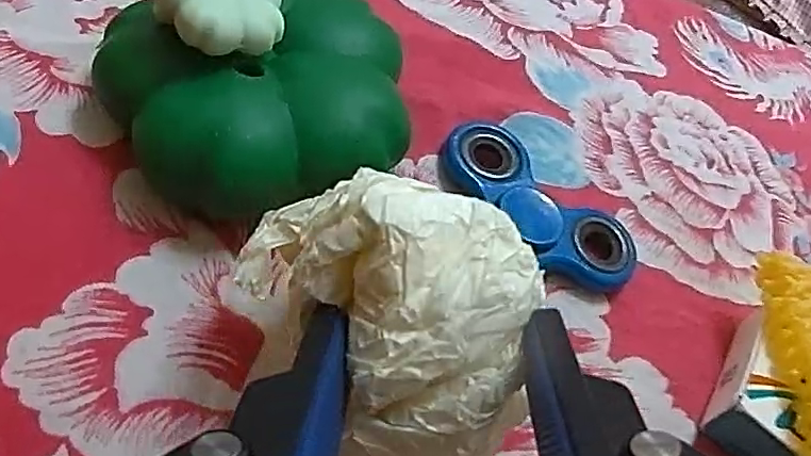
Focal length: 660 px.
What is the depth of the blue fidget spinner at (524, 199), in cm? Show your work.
Real span ≈ 7.2 cm
Edge pixels: (449, 136), (624, 282)
Apparent span = √((624 - 449)² + (282 - 136)²) = 228 px
Distance from the camera = focal length · real span / apparent span = 660 · 7.2 / 228 = 20.8 cm
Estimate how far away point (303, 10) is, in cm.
19.3
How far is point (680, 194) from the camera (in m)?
0.245
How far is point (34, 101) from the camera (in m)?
0.169
